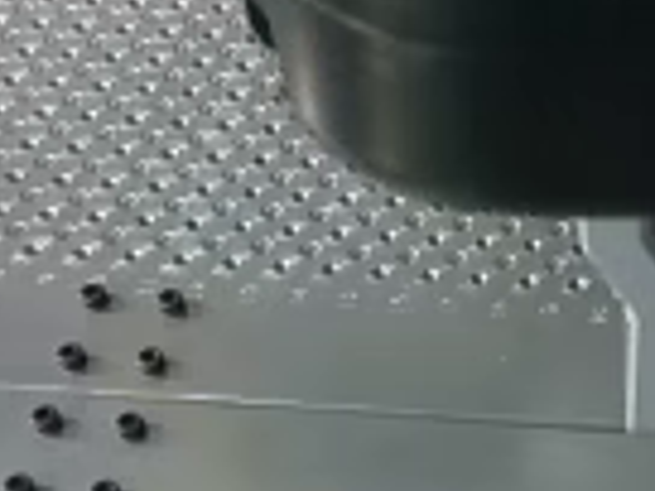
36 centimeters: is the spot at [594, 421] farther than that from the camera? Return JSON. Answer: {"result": true}
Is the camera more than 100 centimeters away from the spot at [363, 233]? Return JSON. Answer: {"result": false}
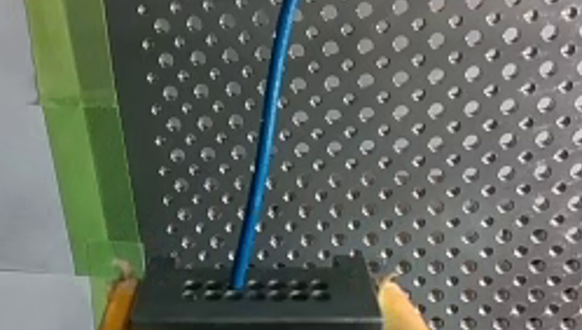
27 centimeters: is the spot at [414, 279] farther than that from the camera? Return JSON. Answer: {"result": true}
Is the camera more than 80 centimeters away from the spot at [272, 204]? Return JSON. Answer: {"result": false}
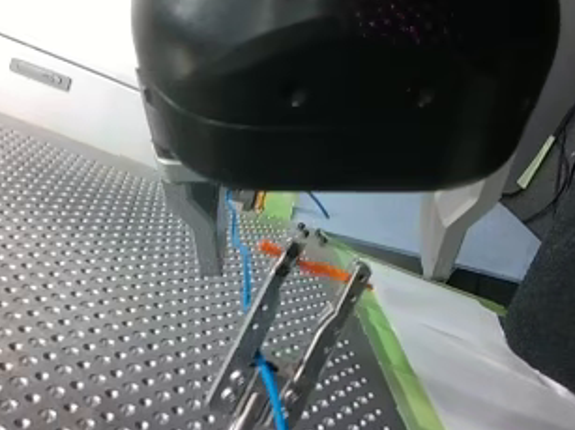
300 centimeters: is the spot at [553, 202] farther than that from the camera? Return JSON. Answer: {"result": false}
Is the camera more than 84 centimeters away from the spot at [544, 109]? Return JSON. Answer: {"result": true}
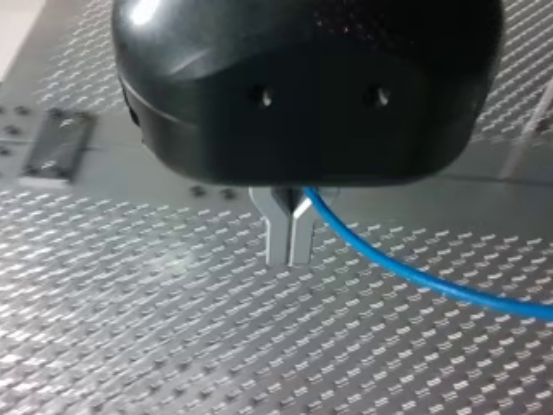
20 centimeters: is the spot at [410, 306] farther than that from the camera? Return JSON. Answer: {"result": true}
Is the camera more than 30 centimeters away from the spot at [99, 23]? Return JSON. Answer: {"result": true}
